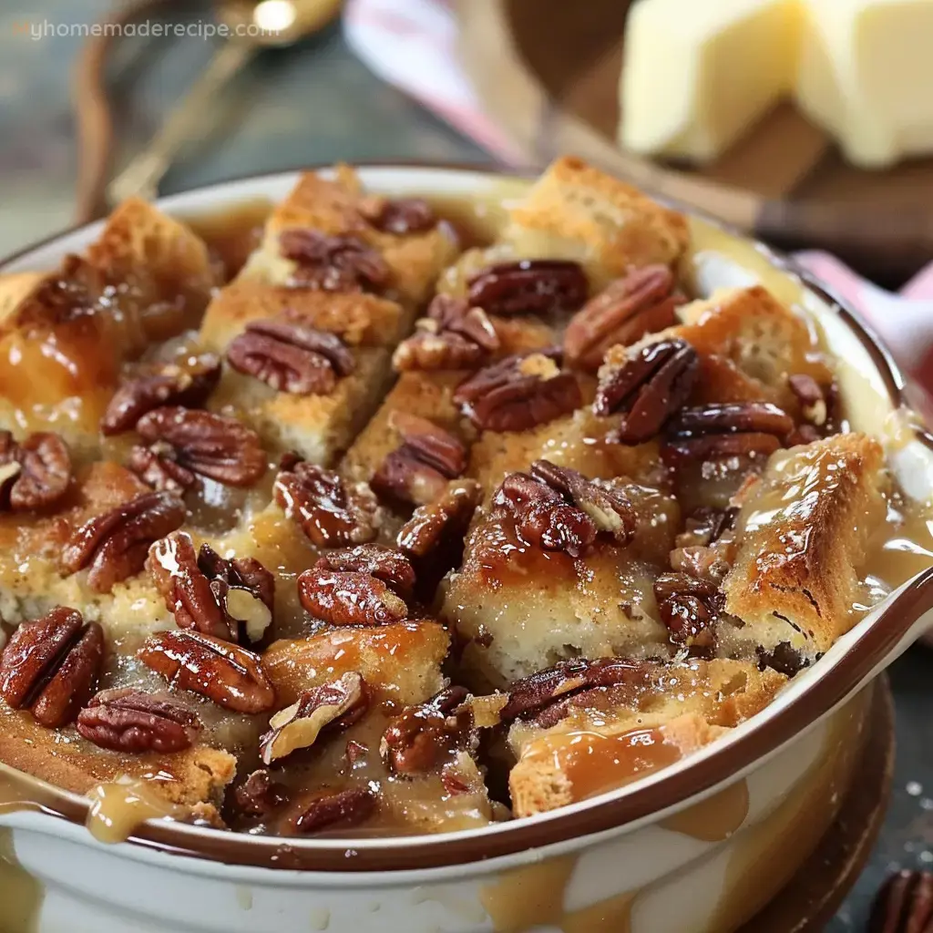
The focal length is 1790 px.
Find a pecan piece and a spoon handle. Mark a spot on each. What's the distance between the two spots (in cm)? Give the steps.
Pecan piece: pixel (569, 684), depth ≈ 35.9 cm
Spoon handle: pixel (179, 125), depth ≈ 69.6 cm
Offset in the image plane ≈ 22.1 cm
Depth offset = 69.6 - 35.9 = 33.7 cm
Straight-line distance = √(offset in the image plane² + depth offset²) = √(22.1² + 33.7²) = 40.3 cm
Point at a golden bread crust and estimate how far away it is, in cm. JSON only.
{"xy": [807, 542], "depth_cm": 36.8}
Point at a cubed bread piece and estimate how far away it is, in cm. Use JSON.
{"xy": [631, 730], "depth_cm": 34.4}
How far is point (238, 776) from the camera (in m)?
0.357
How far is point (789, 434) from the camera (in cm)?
41.3
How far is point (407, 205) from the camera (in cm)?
48.2
